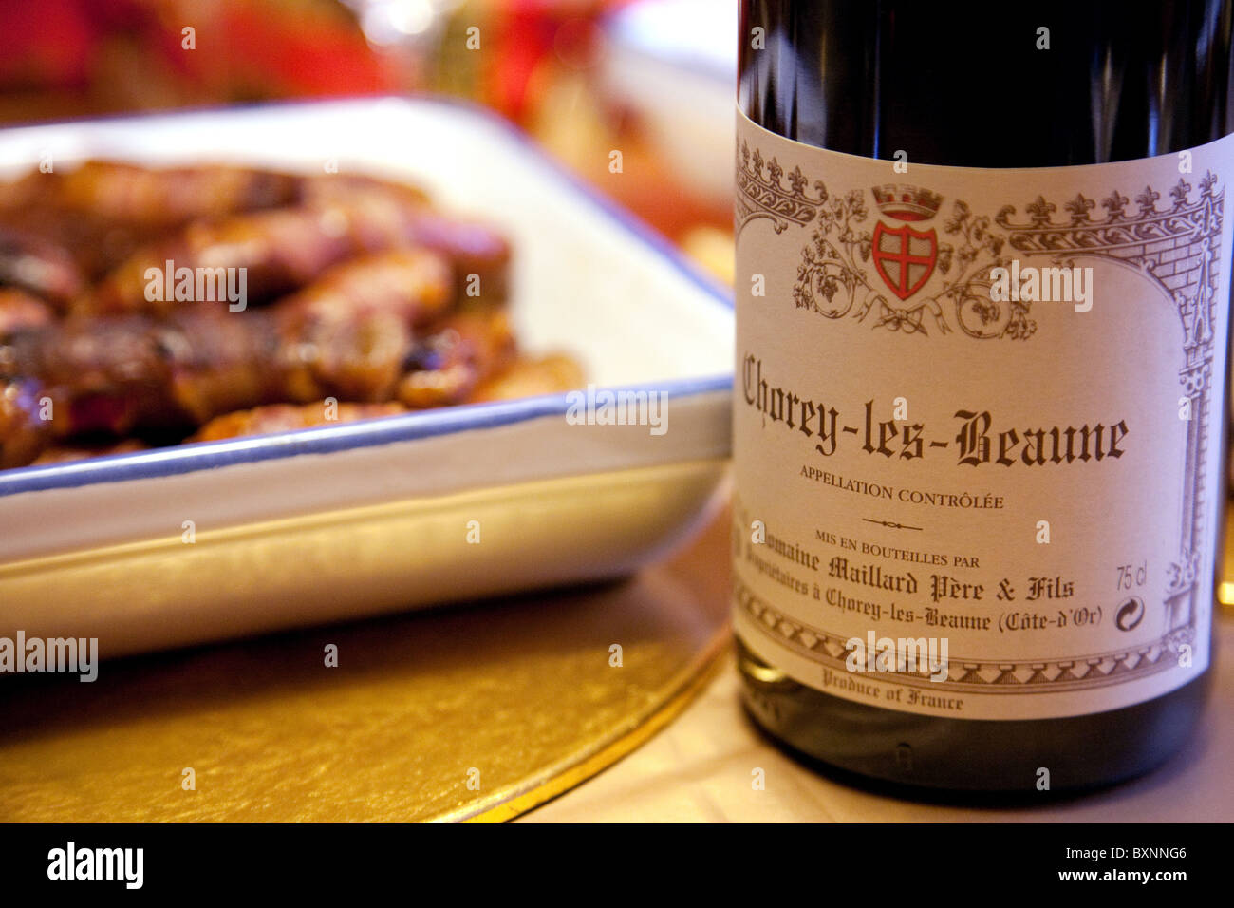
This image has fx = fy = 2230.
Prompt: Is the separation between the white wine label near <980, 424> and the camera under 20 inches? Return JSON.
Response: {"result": true}

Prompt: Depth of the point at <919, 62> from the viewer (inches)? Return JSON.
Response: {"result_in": 13.2}

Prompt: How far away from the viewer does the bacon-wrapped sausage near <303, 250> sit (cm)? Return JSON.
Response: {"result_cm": 51.9}

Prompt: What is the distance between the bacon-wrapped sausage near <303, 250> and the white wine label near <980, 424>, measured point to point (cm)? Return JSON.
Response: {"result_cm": 22.2}

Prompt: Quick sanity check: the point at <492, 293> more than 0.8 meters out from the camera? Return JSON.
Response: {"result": false}

